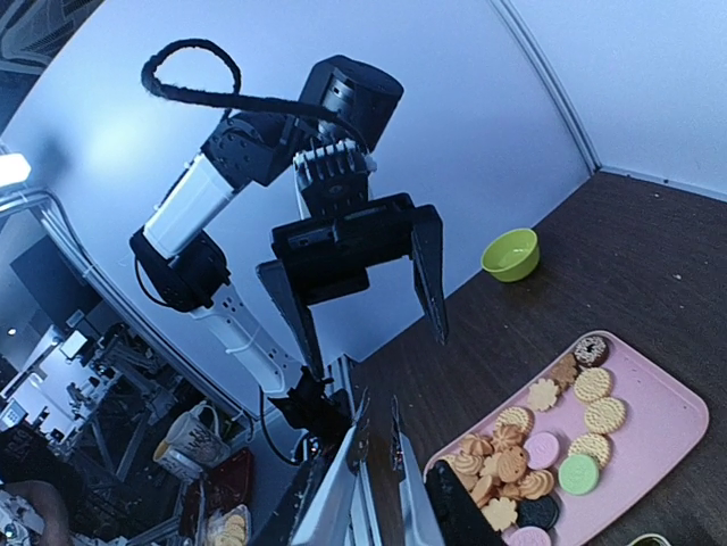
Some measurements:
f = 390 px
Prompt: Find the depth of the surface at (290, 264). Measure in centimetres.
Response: 27.0cm

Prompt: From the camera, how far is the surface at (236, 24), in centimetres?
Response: 58.7cm

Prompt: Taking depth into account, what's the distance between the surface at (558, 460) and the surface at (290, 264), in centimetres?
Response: 35.1cm

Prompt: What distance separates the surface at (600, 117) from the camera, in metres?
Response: 0.642m

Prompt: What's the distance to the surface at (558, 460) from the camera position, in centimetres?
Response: 35.6cm

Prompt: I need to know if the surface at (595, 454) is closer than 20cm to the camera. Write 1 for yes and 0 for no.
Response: 0

